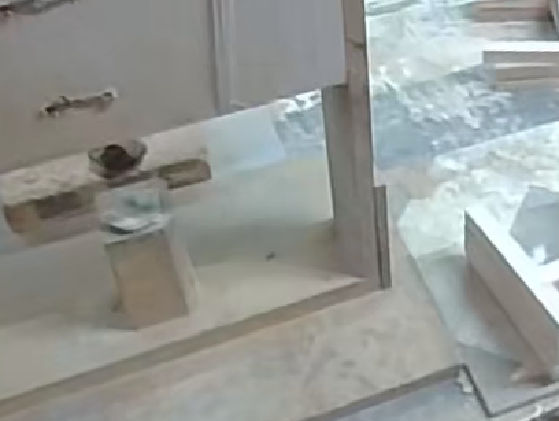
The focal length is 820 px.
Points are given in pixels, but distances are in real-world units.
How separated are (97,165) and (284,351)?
0.23 m

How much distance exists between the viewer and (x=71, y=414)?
70.4cm

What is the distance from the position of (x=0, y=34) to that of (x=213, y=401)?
354 mm

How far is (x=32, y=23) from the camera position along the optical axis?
483mm

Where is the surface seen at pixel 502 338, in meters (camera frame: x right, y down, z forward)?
(0.195, 0.112, 0.700)

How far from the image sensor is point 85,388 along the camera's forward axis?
0.71 m

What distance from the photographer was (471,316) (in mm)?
721

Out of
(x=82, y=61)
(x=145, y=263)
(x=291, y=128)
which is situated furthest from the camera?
(x=291, y=128)

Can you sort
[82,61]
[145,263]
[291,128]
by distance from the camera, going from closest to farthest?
[82,61] → [145,263] → [291,128]

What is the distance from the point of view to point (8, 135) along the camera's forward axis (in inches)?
20.98

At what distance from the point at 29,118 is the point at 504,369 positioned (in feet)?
1.39

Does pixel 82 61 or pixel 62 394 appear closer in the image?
pixel 82 61

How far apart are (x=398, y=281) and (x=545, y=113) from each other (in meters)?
0.30

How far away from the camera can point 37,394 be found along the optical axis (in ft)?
2.34

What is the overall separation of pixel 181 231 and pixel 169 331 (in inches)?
4.27

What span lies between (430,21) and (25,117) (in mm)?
659

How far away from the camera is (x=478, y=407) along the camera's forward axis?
0.67 meters

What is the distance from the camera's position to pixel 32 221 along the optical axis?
84.6cm

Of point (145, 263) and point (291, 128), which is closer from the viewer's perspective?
point (145, 263)

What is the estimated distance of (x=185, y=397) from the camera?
2.317 feet

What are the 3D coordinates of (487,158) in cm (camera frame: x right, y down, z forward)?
(22.3, -5.6, 85.6)

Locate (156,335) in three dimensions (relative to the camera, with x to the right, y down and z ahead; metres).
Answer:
(-0.103, 0.107, 0.724)
